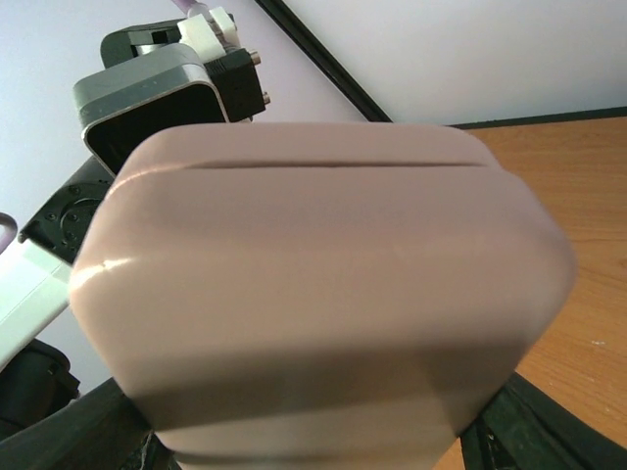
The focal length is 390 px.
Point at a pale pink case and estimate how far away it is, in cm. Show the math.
Location: (306, 296)
Edges: (71, 297), (566, 295)
Apparent size = √((566 - 71)² + (297 - 295)²) = 495 px
True size ≈ 6.6 cm
Distance = focal length · true size / apparent size = 390 · 6.6 / 495 = 5.2 cm
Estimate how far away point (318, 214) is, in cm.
4.9
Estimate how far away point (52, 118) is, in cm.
63.2
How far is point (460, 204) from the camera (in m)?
0.051
